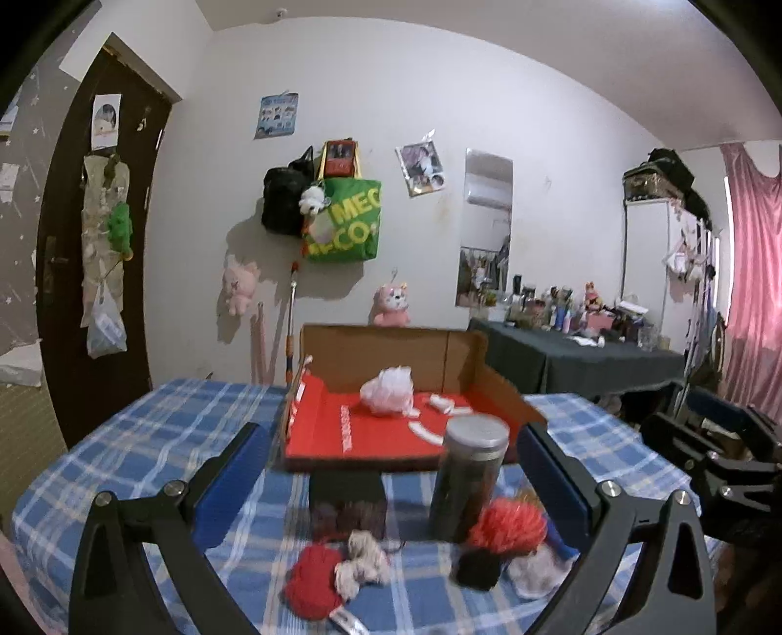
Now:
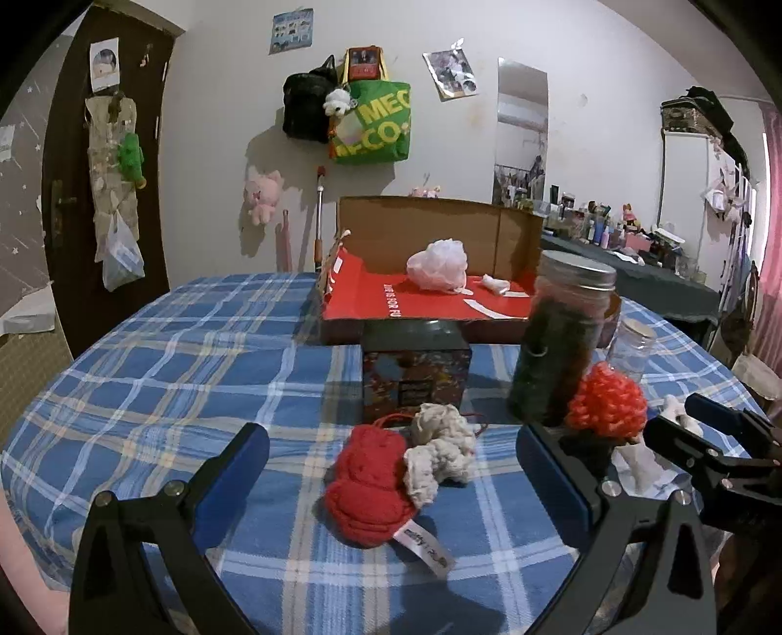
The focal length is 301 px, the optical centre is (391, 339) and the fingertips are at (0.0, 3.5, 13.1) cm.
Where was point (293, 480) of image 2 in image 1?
[265, 577]
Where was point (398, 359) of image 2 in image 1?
[333, 505]
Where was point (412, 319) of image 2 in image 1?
[347, 470]
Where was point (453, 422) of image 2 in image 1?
[370, 547]
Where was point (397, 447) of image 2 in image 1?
[333, 561]
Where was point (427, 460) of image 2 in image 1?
[350, 571]
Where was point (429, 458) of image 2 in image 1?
[352, 570]
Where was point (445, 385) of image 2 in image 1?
[369, 520]
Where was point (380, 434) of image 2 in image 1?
[322, 552]
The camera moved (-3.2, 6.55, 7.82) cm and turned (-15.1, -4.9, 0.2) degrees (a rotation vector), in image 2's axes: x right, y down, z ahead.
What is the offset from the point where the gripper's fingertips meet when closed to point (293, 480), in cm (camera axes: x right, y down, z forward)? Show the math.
Match in image 1: (265, 577)
Lens distortion: too large to triangulate
Depth by eye ~ 15.4 cm
Right of the camera ~ -5.7 cm
Down from the camera ~ 8.2 cm
Offset = (right, down, depth) - fingertips = (-5.7, 8.2, 15.4) - (0.0, 3.5, 13.1) = (-5.7, 4.7, 2.3) cm
Between the fingers? no
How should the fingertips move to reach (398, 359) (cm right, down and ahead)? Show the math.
Match in image 1: (333, 505)
Lens distortion: too large to triangulate
Depth by eye ~ 17.9 cm
Right of the camera = (x - centre x) * depth / focal length = (398 - 391) * 17.9 / 301 = 0.4 cm
Down from the camera = (y - centre y) * depth / focal length = (359 - 339) * 17.9 / 301 = 1.2 cm
Offset = (right, down, depth) - fingertips = (0.4, 1.2, 17.9) - (0.0, 3.5, 13.1) = (0.4, -2.3, 4.8) cm
Between the fingers? no
